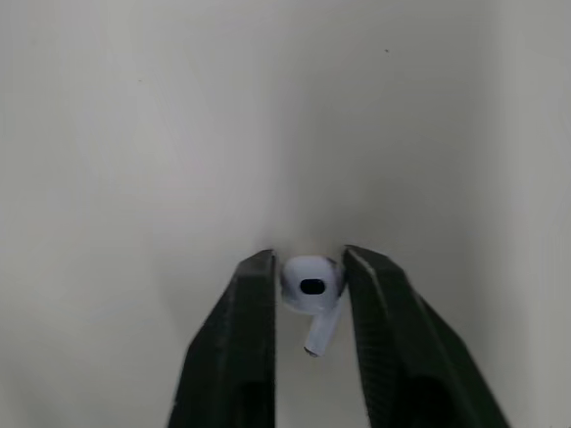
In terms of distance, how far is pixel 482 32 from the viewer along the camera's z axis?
86mm

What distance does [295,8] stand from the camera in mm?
84

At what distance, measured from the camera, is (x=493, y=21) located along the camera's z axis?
3.38 inches

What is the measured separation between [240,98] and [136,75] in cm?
2.5

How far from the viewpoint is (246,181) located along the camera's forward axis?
98 millimetres

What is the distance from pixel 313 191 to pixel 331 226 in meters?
0.01

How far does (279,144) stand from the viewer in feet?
0.31

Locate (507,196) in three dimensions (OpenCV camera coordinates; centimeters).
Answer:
(5.7, -0.4, 9.8)

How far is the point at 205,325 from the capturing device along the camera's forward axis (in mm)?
70

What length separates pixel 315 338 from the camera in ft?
0.34

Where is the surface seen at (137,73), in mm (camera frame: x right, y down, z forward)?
(-35, -33, 90)

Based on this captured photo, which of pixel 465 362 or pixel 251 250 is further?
pixel 251 250

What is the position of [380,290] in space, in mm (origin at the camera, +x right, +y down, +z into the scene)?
(18, 14, 73)

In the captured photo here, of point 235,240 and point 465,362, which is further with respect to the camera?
point 235,240

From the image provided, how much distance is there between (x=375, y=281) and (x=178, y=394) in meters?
0.04

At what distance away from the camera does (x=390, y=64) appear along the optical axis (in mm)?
88

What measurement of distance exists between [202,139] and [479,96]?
0.07 m

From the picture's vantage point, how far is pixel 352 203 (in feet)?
0.33

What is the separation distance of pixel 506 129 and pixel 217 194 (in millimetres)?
73
